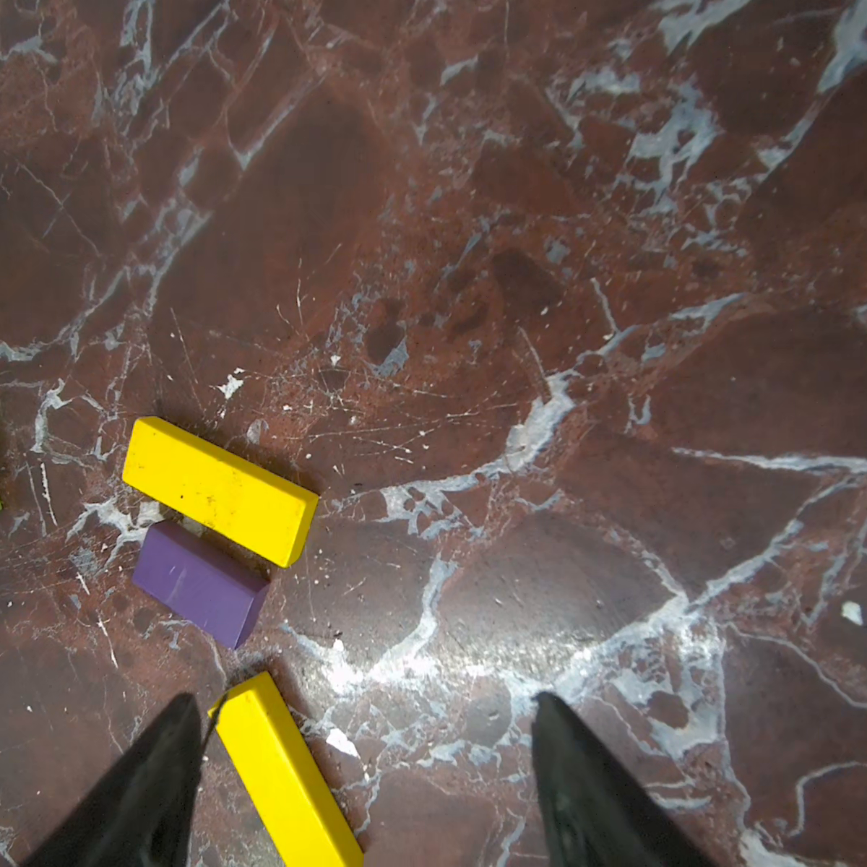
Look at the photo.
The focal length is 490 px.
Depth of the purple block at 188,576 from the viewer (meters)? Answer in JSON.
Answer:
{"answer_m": 0.225}
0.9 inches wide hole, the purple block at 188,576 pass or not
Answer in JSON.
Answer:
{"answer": false}
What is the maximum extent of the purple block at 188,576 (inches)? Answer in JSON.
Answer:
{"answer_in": 2.5}
